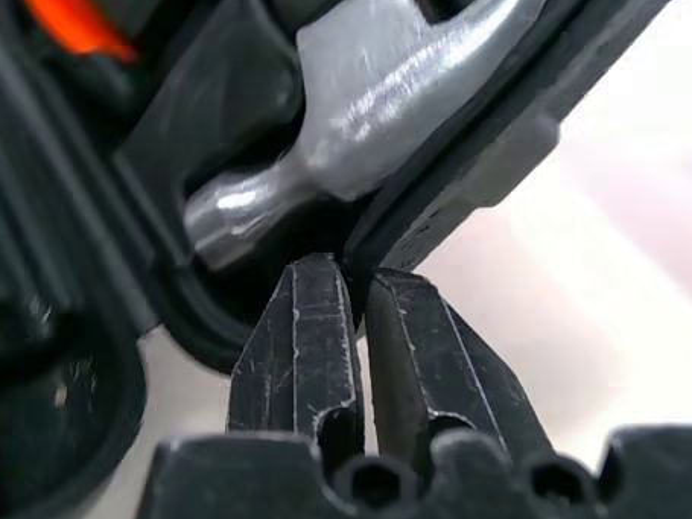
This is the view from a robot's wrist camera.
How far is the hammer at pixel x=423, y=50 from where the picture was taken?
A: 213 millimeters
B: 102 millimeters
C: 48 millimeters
B
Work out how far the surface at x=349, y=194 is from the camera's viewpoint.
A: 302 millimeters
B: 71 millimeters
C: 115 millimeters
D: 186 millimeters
C
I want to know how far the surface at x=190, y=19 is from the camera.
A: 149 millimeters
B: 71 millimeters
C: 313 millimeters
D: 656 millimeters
A
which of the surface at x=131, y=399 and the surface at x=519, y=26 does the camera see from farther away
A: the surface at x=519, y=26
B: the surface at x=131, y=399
B
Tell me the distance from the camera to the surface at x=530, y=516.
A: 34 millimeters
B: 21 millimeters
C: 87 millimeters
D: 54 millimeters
D
